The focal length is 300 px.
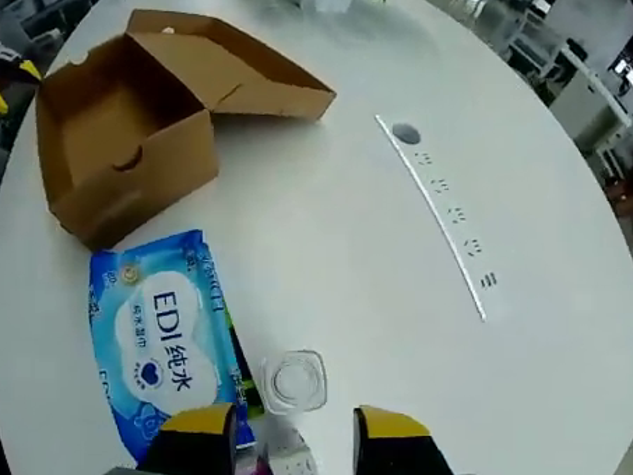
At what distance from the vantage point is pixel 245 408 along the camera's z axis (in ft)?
0.582

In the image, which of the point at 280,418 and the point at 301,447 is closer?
the point at 301,447

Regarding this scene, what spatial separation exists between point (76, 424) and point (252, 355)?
19.1 cm

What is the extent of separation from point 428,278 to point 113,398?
0.302m

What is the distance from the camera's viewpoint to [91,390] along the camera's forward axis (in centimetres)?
18.0

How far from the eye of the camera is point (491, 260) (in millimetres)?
306

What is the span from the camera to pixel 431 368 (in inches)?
9.51

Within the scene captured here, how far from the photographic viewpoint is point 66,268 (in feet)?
0.732

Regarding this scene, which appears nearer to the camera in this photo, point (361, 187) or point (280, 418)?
point (280, 418)

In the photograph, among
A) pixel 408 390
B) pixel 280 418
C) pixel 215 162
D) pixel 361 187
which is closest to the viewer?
pixel 280 418

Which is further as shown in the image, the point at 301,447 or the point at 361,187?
the point at 361,187

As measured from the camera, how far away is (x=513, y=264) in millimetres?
311

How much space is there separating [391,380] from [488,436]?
0.455 ft

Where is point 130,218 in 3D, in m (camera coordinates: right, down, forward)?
(-0.173, -0.022, 0.238)

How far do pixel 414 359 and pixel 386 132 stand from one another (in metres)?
0.277

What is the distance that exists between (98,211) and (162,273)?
83mm

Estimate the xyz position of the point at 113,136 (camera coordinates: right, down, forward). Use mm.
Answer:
(-255, -139, 299)

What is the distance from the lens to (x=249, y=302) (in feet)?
0.798

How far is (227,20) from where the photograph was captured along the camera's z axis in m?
0.479

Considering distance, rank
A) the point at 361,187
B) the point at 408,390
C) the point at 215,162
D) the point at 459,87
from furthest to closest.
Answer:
the point at 459,87 > the point at 361,187 > the point at 215,162 > the point at 408,390

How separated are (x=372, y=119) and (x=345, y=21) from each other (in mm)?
363

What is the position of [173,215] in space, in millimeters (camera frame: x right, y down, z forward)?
(-140, -24, 268)

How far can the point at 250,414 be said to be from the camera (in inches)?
7.93
